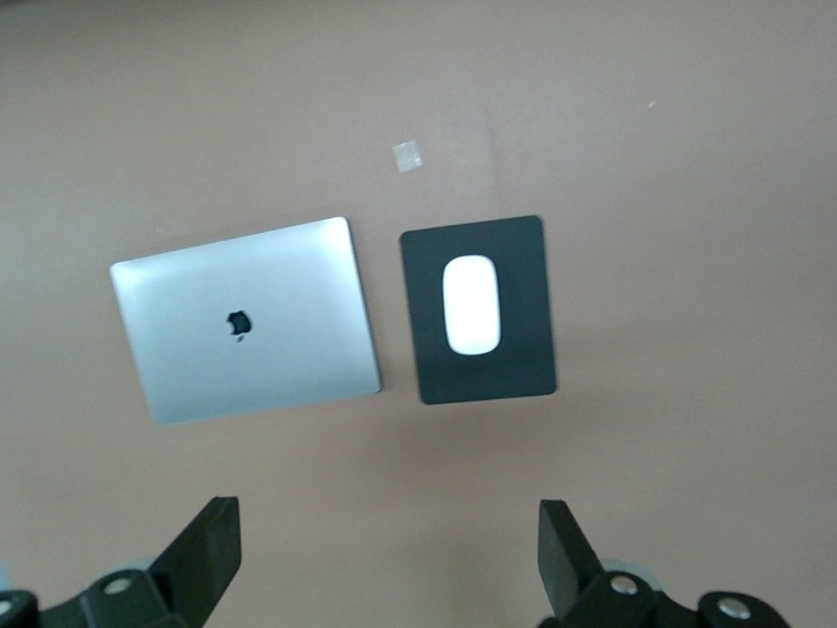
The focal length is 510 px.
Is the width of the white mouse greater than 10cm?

no

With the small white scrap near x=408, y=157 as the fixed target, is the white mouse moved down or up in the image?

up

